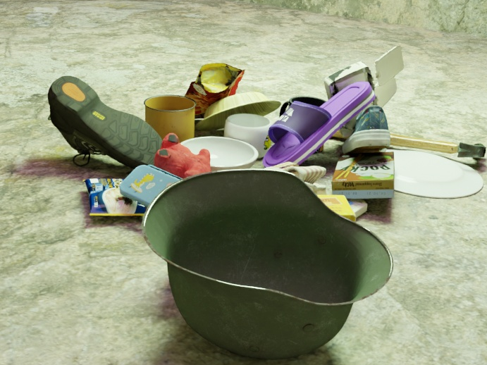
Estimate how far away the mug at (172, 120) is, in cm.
128.1
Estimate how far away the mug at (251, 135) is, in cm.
129.3
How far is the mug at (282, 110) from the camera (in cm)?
134.7
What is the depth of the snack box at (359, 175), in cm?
115.0
